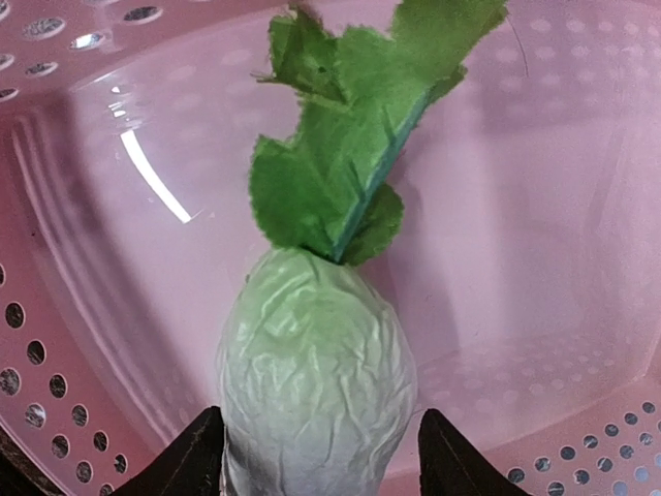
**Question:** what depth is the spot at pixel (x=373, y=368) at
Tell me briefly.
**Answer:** 0.07 meters, roughly.

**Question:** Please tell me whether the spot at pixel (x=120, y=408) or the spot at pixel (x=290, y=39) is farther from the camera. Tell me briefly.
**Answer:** the spot at pixel (x=120, y=408)

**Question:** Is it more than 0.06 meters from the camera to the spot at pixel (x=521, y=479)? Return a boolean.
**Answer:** true

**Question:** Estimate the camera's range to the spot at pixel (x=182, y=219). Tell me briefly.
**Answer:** Somewhere near 0.10 meters.

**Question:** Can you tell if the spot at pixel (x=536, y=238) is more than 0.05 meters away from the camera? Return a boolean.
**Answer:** true

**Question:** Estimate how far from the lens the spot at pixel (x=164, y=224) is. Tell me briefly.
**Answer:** Depth: 0.10 meters.

